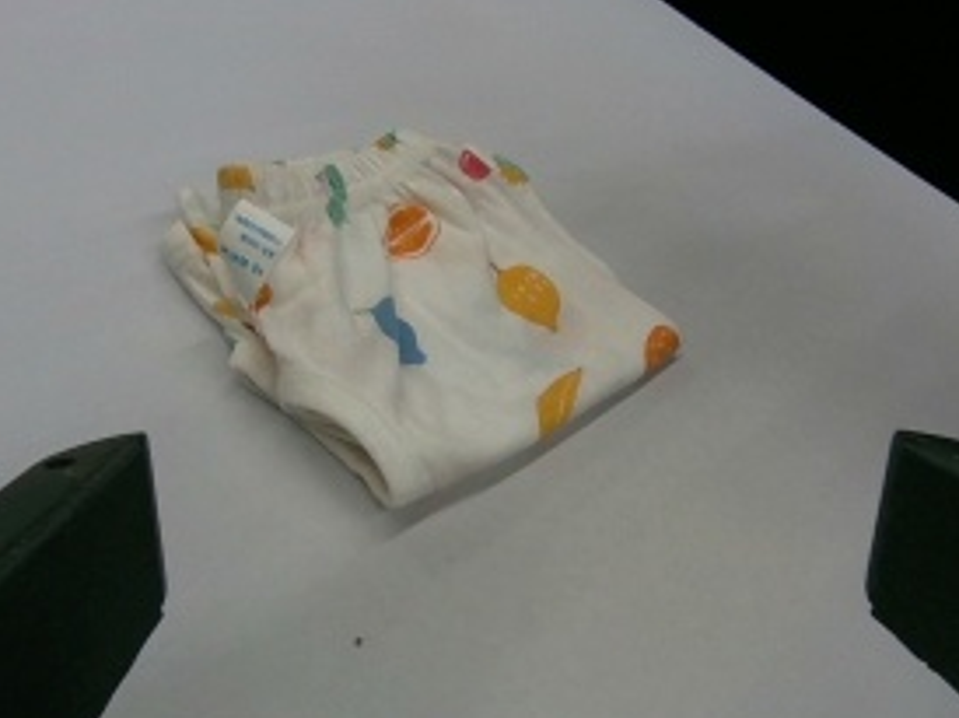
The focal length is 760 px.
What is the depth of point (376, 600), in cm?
20.7
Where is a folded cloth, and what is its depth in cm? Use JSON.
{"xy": [425, 323], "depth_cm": 26.9}
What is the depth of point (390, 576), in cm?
21.3
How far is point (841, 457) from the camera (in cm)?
29.9
